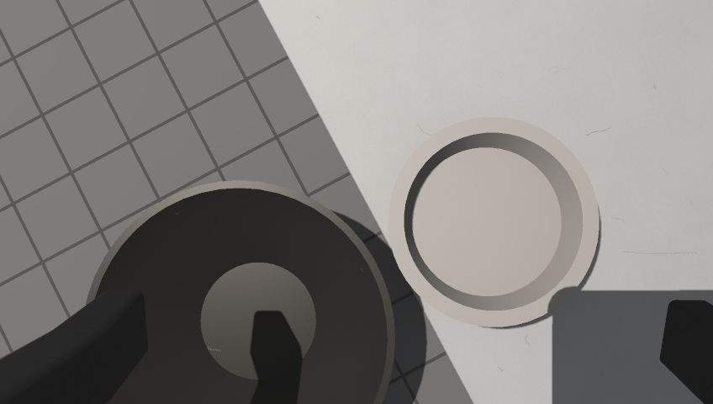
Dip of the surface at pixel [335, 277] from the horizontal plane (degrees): 51
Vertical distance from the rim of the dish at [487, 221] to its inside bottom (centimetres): 1
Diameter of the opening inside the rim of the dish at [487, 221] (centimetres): 5
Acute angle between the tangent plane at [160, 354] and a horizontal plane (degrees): 51
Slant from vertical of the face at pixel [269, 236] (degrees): 40
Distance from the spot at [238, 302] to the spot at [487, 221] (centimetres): 8
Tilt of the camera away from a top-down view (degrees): 3
